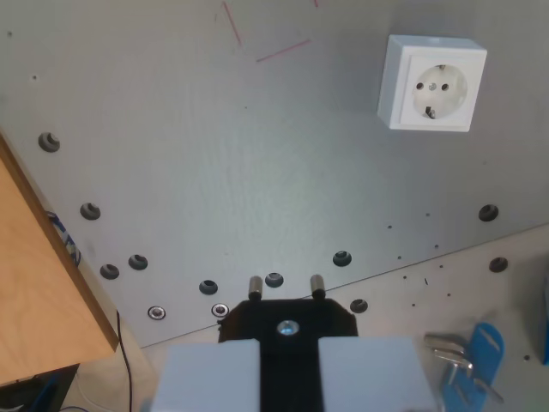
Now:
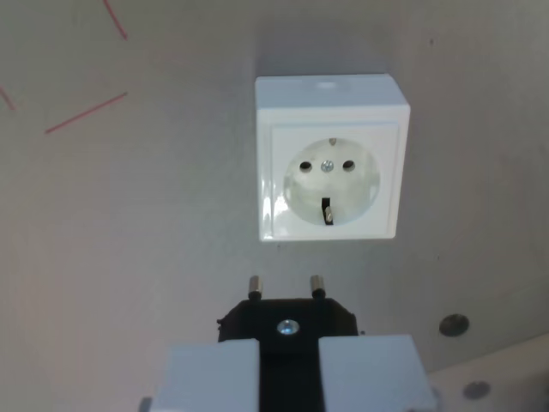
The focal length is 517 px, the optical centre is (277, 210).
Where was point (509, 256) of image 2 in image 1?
[529, 164]
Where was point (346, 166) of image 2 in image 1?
[443, 87]
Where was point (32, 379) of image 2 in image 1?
[205, 235]
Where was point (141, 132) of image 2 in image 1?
[314, 65]
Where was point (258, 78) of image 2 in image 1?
[390, 35]
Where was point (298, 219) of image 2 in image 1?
[416, 113]
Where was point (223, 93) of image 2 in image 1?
[367, 43]
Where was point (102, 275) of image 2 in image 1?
[269, 161]
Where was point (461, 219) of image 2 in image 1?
[501, 136]
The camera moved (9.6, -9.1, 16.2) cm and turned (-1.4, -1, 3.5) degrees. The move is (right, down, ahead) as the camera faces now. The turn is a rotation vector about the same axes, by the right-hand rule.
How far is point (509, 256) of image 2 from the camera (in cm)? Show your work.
Match in image 1: (529, 164)
Lens distortion: small
Corrected for the turn = (529, 164) rotated by (1.4, 1, -3.5) degrees = (537, 135)
Parallax in y = 135 − 256 = -121 px
Pixels from centre = 135 − 210 = -75 px
Depth = (focal length × move down − pixels from centre × move ahead) ÷ parallax = (517 × (-9.1) − (-75) × 16.2) ÷ (-121) = (-4704.7 − (-1215)) ÷ (-121) = -3489.7 ÷ (-121) = 28.8 cm
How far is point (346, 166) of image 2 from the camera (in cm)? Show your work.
Match in image 1: (443, 87)
Lens distortion: small
Corrected for the turn = (443, 87) rotated by (1.4, 1, -3.5) degrees = (446, 63)
Parallax in y = 63 − 166 = -103 px
Pixels from centre = 63 − 210 = -147 px
Depth = (focal length × move down − pixels from centre × move ahead) ÷ parallax = (517 × (-9.1) − (-147) × 16.2) ÷ (-103) = (-4704.7 − (-2381.4)) ÷ (-103) = -2323.3 ÷ (-103) = 22.6 cm
